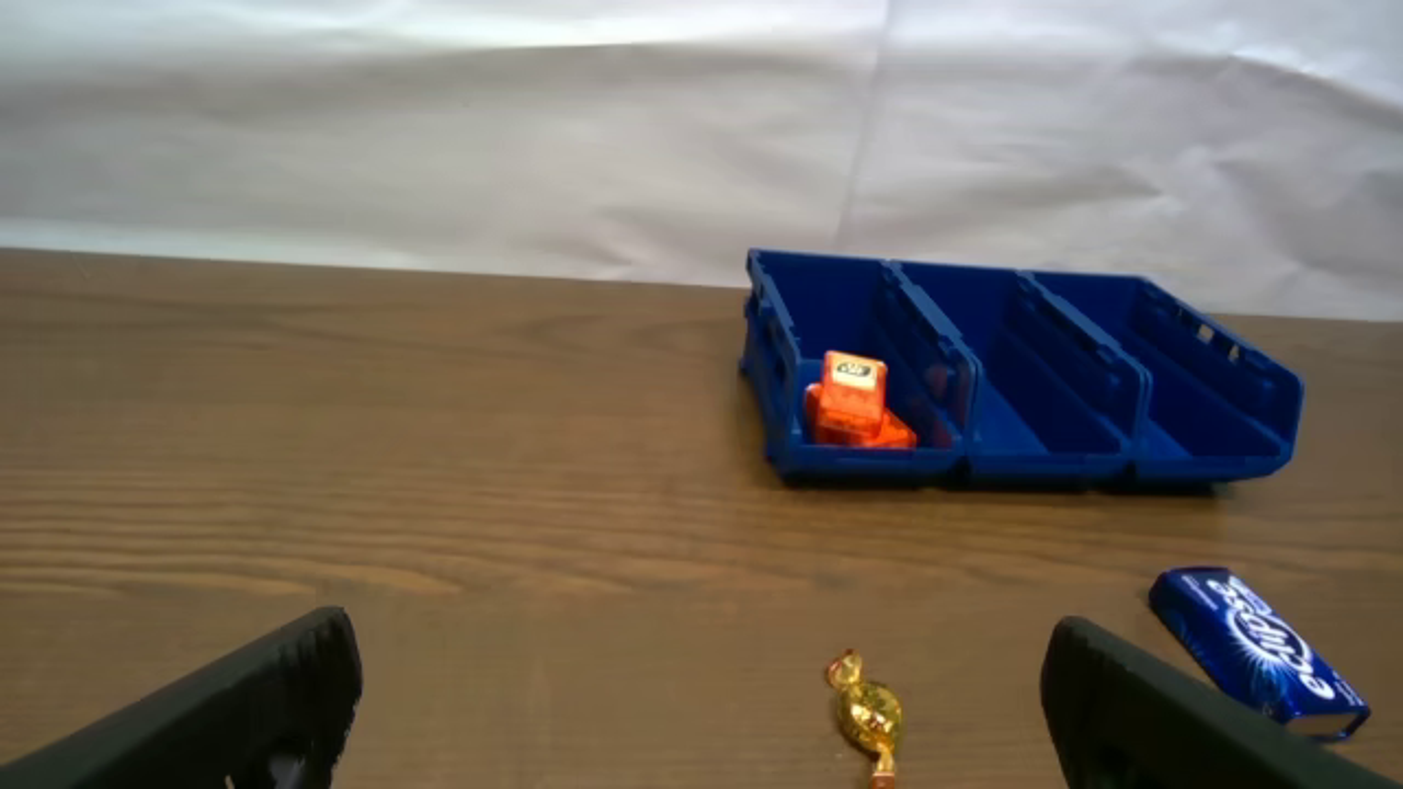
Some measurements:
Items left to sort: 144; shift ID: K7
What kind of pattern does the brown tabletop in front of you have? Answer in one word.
Woodgrain
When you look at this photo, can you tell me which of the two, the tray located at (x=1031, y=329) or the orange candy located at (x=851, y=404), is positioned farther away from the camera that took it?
the tray
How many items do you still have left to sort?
144 items
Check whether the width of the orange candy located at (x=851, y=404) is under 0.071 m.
yes
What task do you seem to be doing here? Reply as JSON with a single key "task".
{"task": "sorting small packaged items into bins"}
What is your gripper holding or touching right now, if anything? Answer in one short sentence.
My gripper isn't holding or touching anything.
